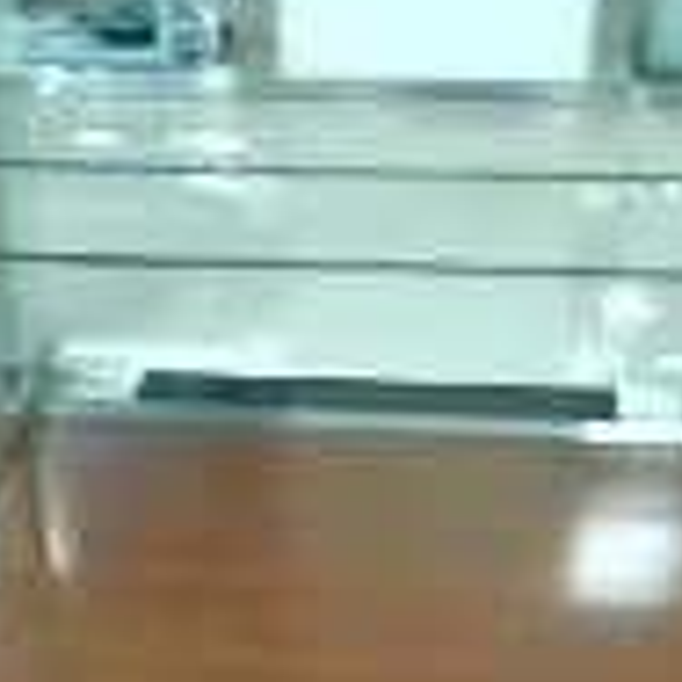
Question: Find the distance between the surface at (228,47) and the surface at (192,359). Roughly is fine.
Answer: 0.3 metres.

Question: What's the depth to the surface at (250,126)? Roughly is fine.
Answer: 1.8 metres.

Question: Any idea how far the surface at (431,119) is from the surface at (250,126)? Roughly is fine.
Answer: 0.2 metres.

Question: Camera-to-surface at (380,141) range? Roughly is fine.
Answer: 1.7 metres.

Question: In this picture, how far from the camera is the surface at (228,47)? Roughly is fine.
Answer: 1.7 metres.

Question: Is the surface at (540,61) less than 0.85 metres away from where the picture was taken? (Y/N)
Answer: N.

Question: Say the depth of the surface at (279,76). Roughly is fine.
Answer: 1.7 metres.

